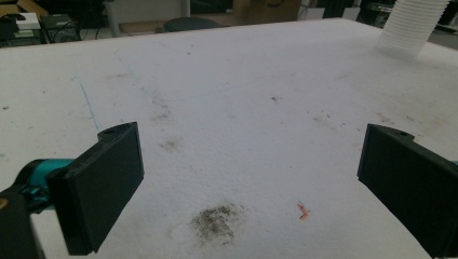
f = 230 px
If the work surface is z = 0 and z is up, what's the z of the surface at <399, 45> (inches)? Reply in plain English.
Measured up from the work surface, the surface at <399, 45> is at 0.9 in.
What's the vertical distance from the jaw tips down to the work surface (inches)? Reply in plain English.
To bring its tips level with the work surface, the hand must descend 2.1 in.
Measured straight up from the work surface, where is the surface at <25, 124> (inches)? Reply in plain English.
Measured up from the work surface, the surface at <25, 124> is at 0.0 in.
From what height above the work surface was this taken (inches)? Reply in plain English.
The lens's height over the work surface is 4.9 in.
